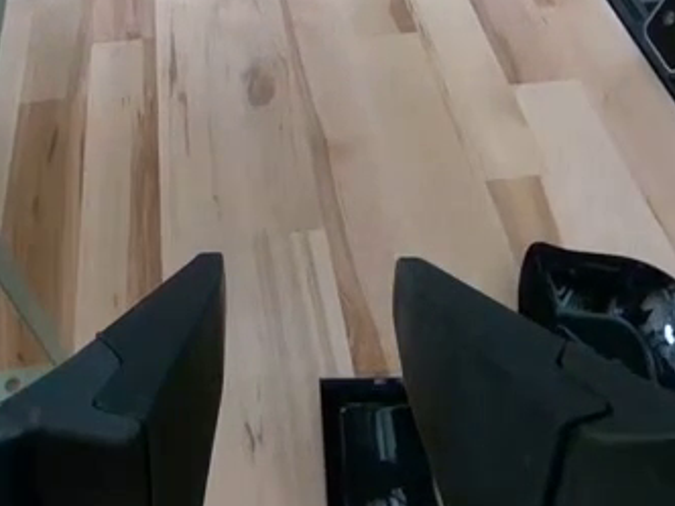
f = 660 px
The direction from the small square plate located at (375, 458) to the round plate located at (623, 330) in the image: down or up?

up

Is the robot's gripper left of the small square plate located at (375, 458) in this frame? Write 1 for yes and 0 for no.

1

Determine if the round plate located at (623, 330) sits right or left of the small square plate located at (375, 458) in the picture.

right

